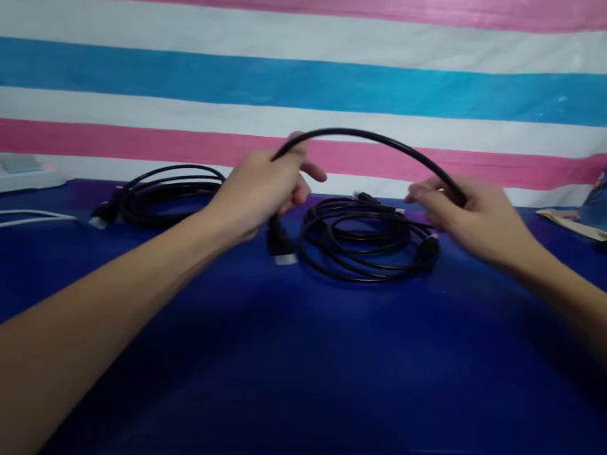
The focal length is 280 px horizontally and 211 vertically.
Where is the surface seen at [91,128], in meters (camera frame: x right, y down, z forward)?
(-0.307, -0.194, 0.466)

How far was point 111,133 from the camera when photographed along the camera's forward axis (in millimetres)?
467

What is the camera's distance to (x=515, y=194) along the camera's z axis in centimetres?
42.9

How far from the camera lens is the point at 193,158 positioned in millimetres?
485

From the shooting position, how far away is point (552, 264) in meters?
0.160

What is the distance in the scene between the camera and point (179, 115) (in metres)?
0.448

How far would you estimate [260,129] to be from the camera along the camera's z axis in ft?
1.422

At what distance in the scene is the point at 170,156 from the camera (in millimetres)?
492

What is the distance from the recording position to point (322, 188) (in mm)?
437

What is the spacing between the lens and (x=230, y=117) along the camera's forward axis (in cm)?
44.1
